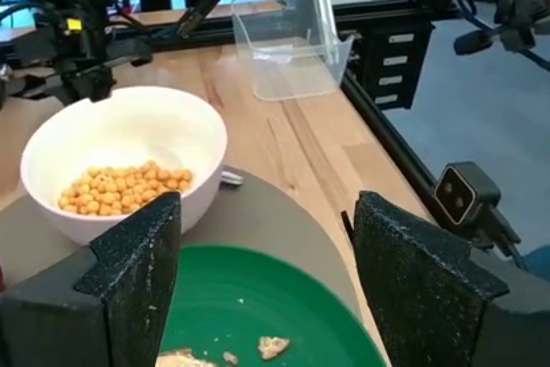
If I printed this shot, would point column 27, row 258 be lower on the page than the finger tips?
Yes.

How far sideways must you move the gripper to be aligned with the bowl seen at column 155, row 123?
In the left-right direction, the bowl is displaced from the claw by 8.3 cm to the left.

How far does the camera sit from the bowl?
The bowl has a depth from the camera of 46.2 cm.

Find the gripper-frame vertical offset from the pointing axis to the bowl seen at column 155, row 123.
For the arm to point straight at the bowl seen at column 155, row 123, its up/down shift in gripper coordinates is 9.3 cm down.

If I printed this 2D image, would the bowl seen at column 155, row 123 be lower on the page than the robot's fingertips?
No.

